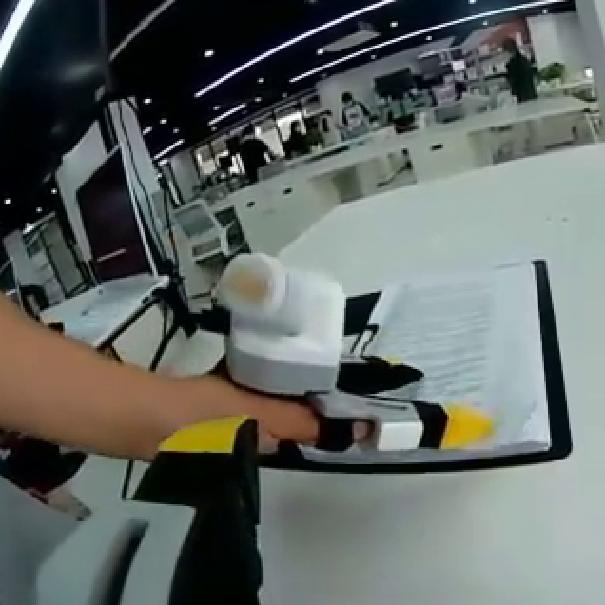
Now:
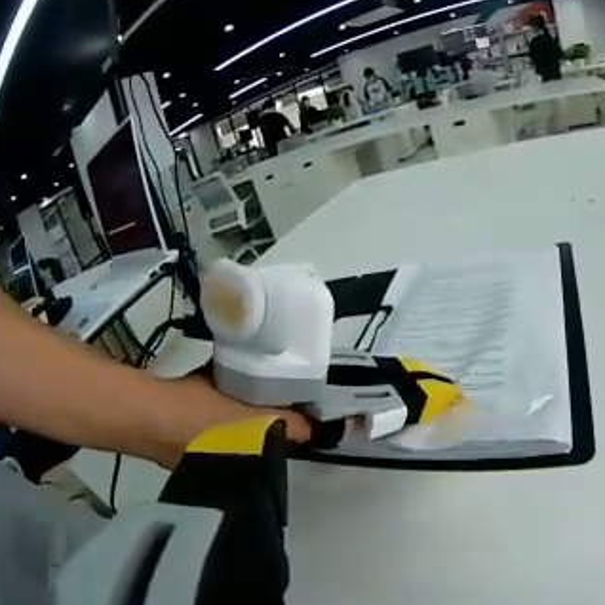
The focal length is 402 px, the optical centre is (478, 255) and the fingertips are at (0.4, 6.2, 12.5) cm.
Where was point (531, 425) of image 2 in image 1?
[511, 426]
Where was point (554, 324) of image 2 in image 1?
[531, 335]
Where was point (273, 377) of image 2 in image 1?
[288, 361]
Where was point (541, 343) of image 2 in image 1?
[519, 352]
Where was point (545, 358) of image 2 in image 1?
[523, 366]
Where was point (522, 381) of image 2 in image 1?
[501, 387]
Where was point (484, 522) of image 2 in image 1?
[471, 518]
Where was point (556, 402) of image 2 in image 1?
[534, 405]
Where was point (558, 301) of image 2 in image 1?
[534, 314]
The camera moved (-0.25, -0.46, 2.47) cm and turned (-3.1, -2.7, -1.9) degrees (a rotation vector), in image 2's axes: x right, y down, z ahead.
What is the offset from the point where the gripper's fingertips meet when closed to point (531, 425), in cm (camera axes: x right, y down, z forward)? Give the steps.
Match in image 1: (511, 426)
Lens distortion: large, but it has little effect on this depth
With the camera's turn undone = (511, 426) rotated by (3.1, 2.7, 1.9) degrees = (524, 403)
Shift in y = 403 - 425 = -22 px
Pixels from centre = 403 - 255 = 148 px
Depth = (focal length * move down - pixels from centre * move ahead) / shift = (402 * (-0.46) - 148 * 2.47) / (-22) = (-184.92 - 365.56) / (-22) = -550.48 / (-22) = 25.0 cm
Right of the camera: about 3.5 cm
Down from the camera: about 11.3 cm
From the fingertips = (right, down, depth) - fingertips = (3.5, 11.3, 25.0) - (0.4, 6.2, 12.5) = (3.1, 5.1, 12.5) cm
Between the fingers? no
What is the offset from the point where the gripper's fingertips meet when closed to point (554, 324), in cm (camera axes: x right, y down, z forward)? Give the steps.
Match in image 1: (531, 335)
Lens distortion: small
With the camera's turn undone = (531, 335) rotated by (3.1, 2.7, 1.9) degrees = (547, 315)
Shift in y = 315 - 324 = -9 px, too small to triangulate
Depth: about 35.0 cm
Right of the camera: about 6.8 cm
Down from the camera: about 6.1 cm
From the fingertips = (right, down, depth) - fingertips = (6.8, 6.1, 35.0) - (0.4, 6.2, 12.5) = (6.4, -0.1, 22.5) cm
Between the fingers? no
